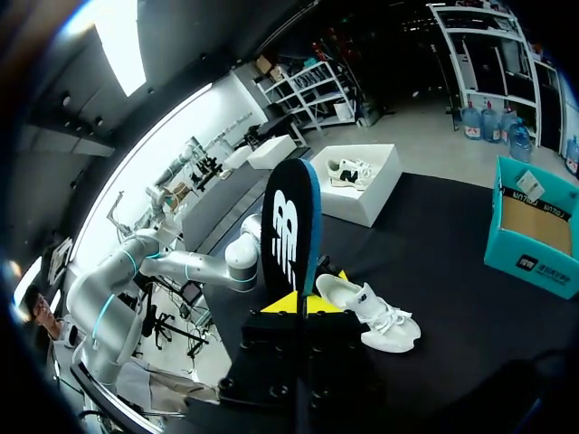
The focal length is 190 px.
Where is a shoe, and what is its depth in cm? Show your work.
Pixel: (346, 172)
Edges: (349, 186), (350, 160)
Span in pixels = sqrt((350 - 349)^2 + (186 - 160)^2) = 26 px
Actual span: about 11.0 cm
Distance = focal length * actual span / span in pixels = 190 * 11.0 / 26 = 80.4 cm
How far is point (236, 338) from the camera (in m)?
0.582
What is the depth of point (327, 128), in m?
3.819
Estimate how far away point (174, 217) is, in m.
3.582
